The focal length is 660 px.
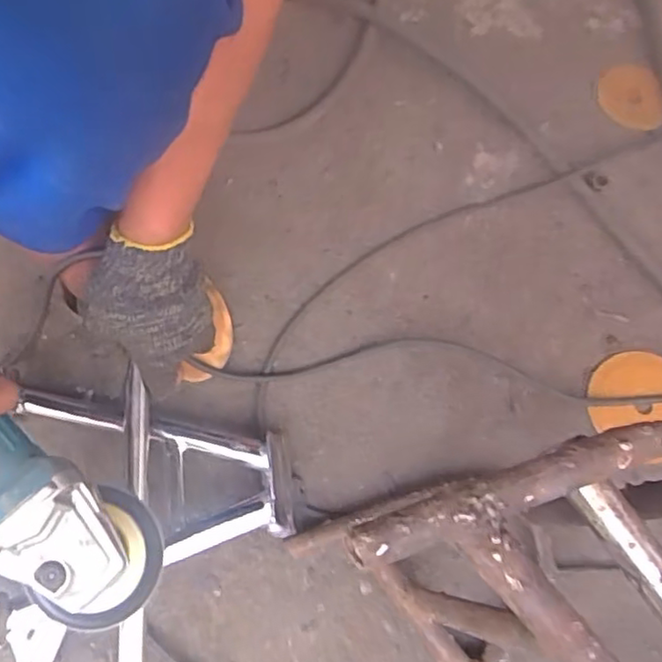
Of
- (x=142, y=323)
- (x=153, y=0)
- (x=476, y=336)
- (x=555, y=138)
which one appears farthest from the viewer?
(x=555, y=138)

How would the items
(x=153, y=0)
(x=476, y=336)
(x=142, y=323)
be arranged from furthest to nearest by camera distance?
(x=476, y=336) → (x=142, y=323) → (x=153, y=0)

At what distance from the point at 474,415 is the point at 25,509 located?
0.383 m

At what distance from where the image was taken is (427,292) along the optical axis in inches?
24.77

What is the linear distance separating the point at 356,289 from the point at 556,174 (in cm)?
21.8

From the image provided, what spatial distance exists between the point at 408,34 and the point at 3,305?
475mm

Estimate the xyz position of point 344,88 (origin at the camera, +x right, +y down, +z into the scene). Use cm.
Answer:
(0.9, -23.0, 66.6)

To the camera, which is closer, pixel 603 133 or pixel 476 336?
pixel 476 336

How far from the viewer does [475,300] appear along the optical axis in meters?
0.627

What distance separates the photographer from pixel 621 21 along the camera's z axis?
727mm

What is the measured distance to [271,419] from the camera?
22.12 inches

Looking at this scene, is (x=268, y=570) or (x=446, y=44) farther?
(x=446, y=44)

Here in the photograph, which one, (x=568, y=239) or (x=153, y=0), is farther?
(x=568, y=239)

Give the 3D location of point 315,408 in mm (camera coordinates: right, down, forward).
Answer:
(-16, 70, 576)

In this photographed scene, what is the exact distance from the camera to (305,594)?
0.524m

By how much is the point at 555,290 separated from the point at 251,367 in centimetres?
29.5

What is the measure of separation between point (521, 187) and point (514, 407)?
212 mm

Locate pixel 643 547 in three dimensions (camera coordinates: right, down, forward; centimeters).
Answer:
(14.5, 10.4, 32.2)

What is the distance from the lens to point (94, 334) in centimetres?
46.5

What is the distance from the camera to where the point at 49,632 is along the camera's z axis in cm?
44.7

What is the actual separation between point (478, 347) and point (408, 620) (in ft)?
0.800

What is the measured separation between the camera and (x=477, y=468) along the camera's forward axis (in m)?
0.566

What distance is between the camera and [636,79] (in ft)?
2.300
